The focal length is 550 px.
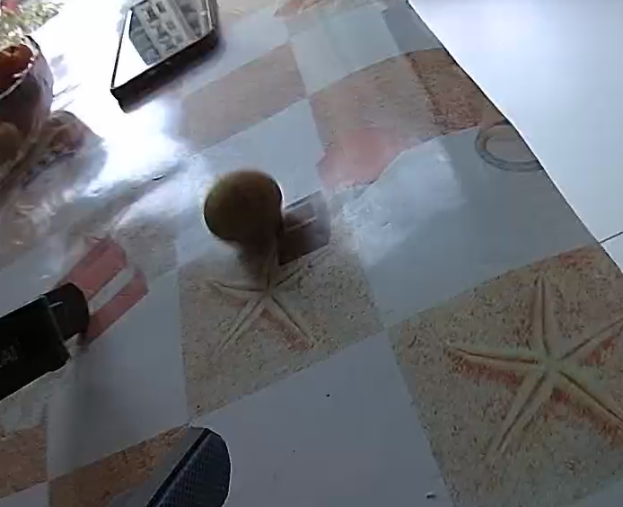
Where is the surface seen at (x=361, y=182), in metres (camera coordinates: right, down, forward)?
(0.017, -0.024, 0.186)

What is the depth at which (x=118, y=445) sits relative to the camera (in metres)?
0.164

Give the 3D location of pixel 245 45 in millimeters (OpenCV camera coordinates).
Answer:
(-42, -116, 298)

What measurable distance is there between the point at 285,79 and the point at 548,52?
3.381 ft

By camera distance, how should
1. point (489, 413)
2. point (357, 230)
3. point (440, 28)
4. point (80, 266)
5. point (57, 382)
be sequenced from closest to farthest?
point (489, 413) < point (357, 230) < point (57, 382) < point (80, 266) < point (440, 28)

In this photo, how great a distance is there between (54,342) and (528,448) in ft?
0.410

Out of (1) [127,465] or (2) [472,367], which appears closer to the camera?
(2) [472,367]

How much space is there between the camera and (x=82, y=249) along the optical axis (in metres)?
0.238

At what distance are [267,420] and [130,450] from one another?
0.167 feet

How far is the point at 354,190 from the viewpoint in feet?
0.609

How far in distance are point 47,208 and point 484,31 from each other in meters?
1.183

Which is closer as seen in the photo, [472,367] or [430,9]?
[472,367]

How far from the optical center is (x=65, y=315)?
0.620 feet

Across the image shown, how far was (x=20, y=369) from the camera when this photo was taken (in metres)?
0.132

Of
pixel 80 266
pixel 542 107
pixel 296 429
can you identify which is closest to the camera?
pixel 296 429

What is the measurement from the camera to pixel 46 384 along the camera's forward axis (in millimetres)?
196

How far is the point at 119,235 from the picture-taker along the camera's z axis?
0.759ft

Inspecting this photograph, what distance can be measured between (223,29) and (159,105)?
73mm

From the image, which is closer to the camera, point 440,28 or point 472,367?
point 472,367

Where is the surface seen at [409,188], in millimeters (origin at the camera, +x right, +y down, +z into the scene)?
(31, -21, 174)

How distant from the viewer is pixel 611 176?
2.670 feet

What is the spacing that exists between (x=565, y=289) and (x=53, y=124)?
1.155 feet

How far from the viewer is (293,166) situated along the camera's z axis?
0.208m
